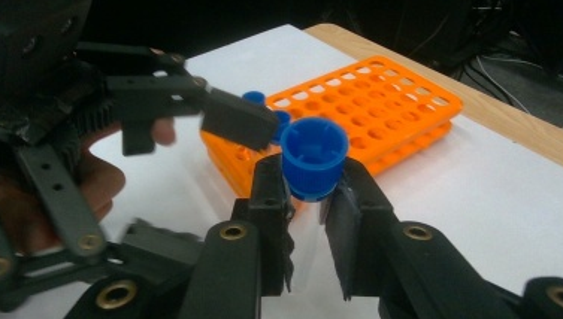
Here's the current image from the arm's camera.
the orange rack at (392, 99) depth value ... 33.6 centimetres
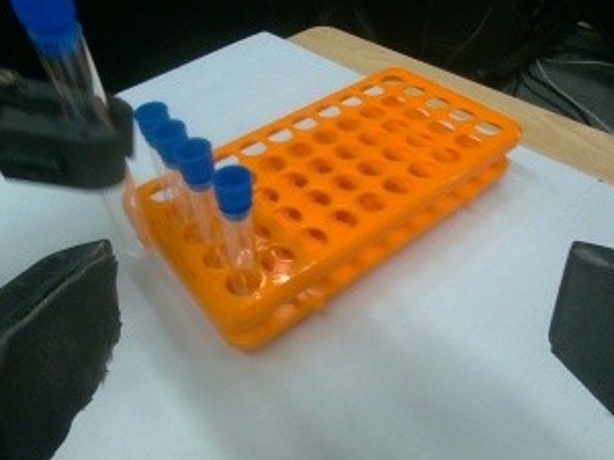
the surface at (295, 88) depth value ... 44.7 centimetres
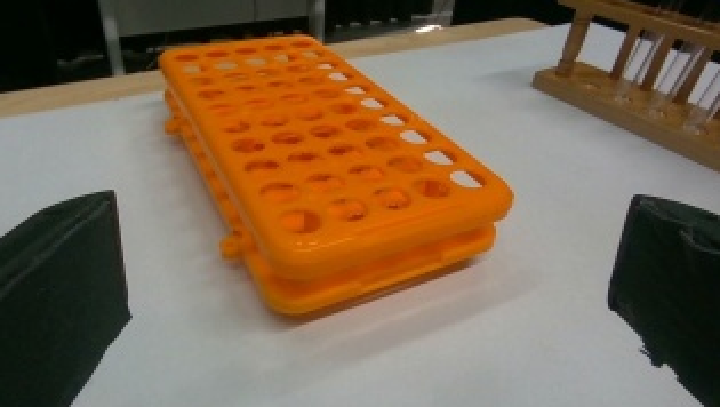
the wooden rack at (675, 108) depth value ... 42.8 centimetres
